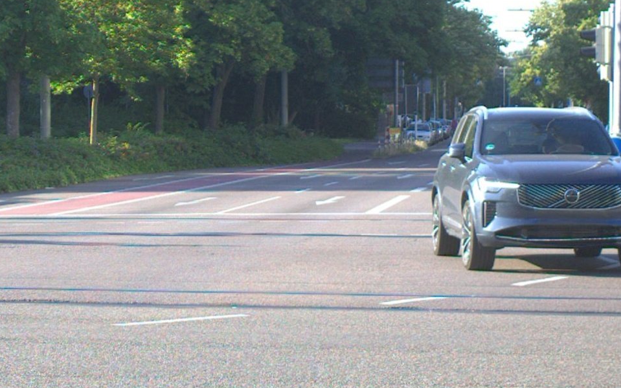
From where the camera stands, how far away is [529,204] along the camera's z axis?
23.0 meters

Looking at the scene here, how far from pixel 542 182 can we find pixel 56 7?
43.0 meters

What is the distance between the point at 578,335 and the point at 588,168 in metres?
7.30

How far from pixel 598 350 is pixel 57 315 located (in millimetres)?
4595

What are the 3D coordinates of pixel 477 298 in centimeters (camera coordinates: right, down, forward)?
(148, 93, 1987)

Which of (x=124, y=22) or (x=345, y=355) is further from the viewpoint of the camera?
(x=124, y=22)

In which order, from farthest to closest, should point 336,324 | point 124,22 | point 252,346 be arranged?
point 124,22 > point 336,324 > point 252,346

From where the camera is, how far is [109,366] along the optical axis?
13.4 metres

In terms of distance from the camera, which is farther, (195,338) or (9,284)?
(9,284)

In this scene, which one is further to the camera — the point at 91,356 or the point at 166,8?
the point at 166,8

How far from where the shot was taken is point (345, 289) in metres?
20.6

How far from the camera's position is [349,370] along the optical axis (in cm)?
1326

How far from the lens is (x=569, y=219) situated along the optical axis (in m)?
23.0

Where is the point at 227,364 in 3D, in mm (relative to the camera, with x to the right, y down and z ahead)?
(-504, 1029, 13534)

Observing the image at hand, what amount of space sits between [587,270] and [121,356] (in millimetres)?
10435

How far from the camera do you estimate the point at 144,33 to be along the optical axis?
7322 centimetres

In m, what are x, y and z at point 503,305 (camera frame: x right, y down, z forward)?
(1.65, 0.95, 19.14)

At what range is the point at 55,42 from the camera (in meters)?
65.5

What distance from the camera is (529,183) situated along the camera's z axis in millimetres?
23178

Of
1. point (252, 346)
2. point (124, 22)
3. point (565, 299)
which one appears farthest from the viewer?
point (124, 22)

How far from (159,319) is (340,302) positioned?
2.53 meters

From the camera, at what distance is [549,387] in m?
12.6

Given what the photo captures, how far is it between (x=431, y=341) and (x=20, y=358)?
3119 millimetres
